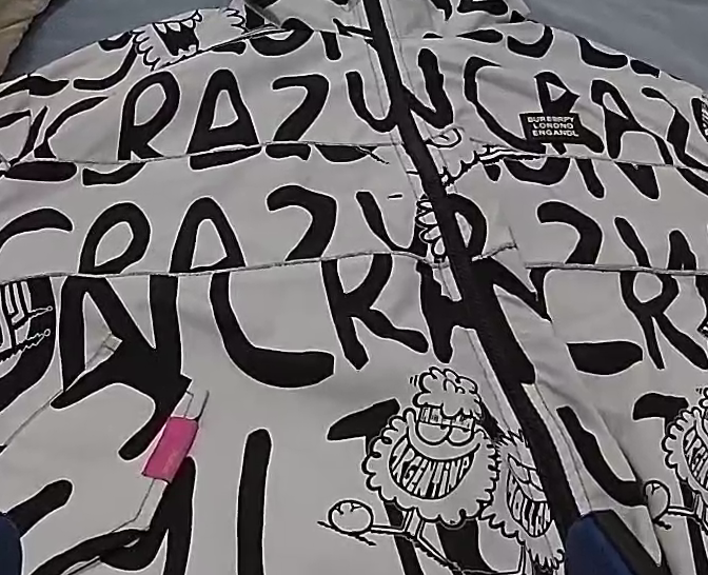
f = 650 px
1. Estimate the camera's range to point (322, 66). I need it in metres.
About 0.477 m
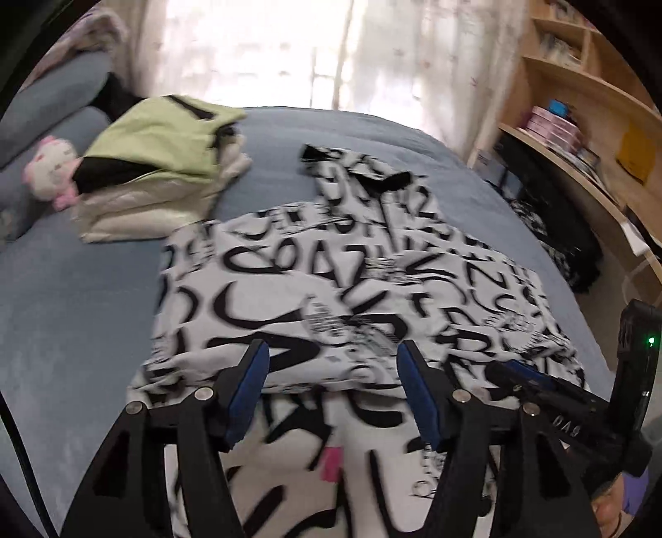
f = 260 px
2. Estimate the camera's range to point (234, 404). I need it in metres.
About 0.073 m
